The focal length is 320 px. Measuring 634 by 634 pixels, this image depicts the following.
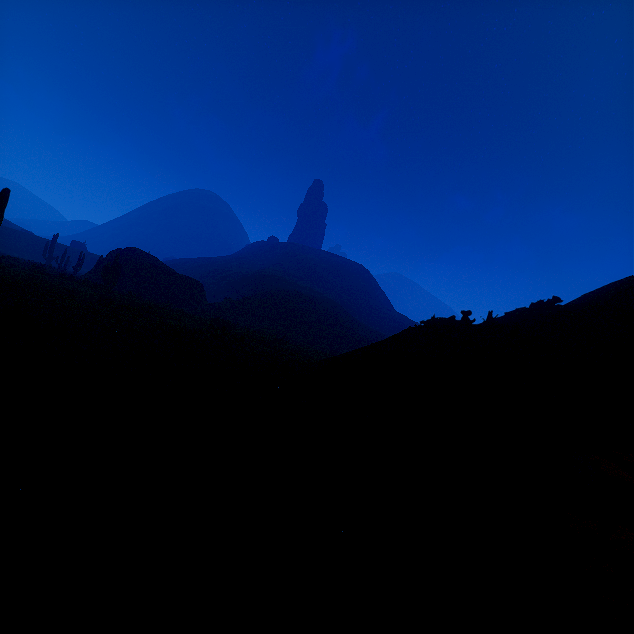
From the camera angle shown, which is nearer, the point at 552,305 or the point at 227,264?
the point at 552,305

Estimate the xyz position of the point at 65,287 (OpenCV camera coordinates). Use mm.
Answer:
(-13121, -1527, 16562)

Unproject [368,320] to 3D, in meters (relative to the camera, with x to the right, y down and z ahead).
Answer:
(10.36, 0.70, 64.38)

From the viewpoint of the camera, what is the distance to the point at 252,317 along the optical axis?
35031 mm

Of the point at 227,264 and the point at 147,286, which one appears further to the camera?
the point at 227,264

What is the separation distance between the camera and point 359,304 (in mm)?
67875

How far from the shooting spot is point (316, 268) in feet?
240

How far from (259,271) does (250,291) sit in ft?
49.2

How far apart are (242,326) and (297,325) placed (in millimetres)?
10071

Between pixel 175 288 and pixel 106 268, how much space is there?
408 inches

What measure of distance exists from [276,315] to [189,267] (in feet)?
144

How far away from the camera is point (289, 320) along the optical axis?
3825cm

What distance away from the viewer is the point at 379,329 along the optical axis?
207ft

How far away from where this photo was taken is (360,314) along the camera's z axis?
211ft

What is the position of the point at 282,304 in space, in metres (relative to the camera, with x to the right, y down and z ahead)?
(-4.34, -1.57, 40.25)

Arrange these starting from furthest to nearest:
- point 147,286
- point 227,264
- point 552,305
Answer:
point 227,264
point 147,286
point 552,305

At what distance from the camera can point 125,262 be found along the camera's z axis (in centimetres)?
3262

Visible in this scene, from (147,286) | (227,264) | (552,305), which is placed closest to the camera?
(552,305)

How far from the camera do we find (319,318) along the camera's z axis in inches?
1657

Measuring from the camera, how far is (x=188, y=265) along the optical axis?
74.9 meters

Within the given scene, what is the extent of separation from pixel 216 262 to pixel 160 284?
4490cm

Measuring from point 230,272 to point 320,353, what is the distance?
4375cm
